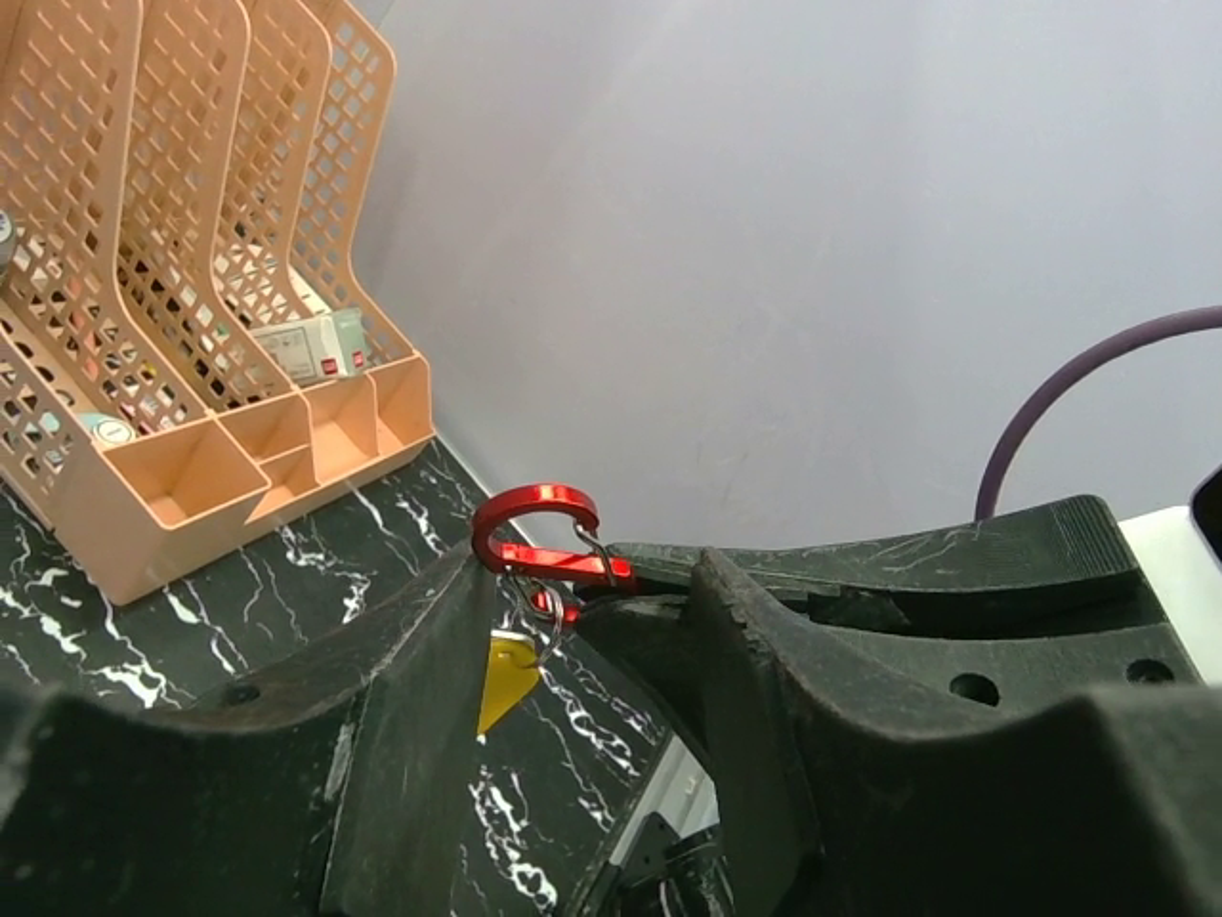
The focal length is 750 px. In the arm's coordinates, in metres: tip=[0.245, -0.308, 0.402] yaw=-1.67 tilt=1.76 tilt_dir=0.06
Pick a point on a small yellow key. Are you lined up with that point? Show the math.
Small yellow key: at (503, 650)
Going straight down, the gripper lands at: (587, 558)
Error right in the picture ≈ 0.000 m
Error up in the picture ≈ -0.006 m
Picture right, in the arm's axes = (cos(yaw), sin(yaw)) = (cos(-1.67), sin(-1.67)) = (-0.099, -0.995)
Picture up, in the arm's axes = (-sin(yaw), cos(yaw)) = (0.995, -0.099)
Move = error right × picture right + error up × picture up = 0.000 × (-0.099, -0.995) + (-0.006) × (0.995, -0.099) = (-0.006, 0.001) m
New position = tip + move = (0.245, -0.308) + (-0.006, 0.001) = (0.239, -0.307) m
Distance to move = √((-0.006)² + 0.001²) = 0.006 m
Lined up (within 0.02 m)? 0.006 < 0.02, so yes
